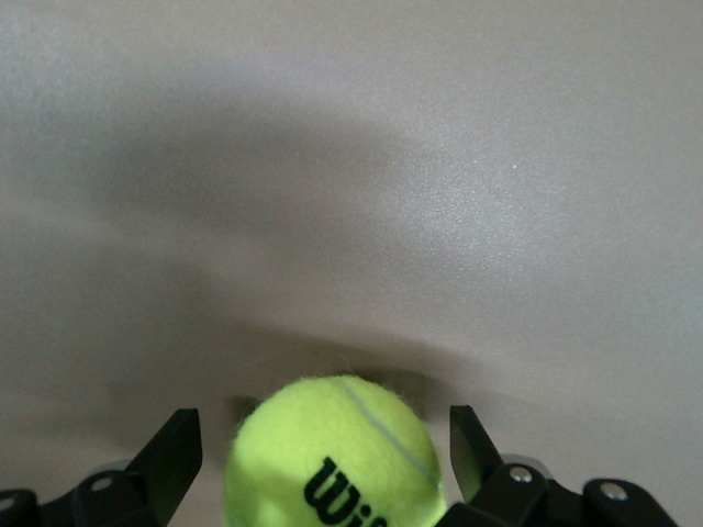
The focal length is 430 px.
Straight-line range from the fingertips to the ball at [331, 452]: 5 cm.
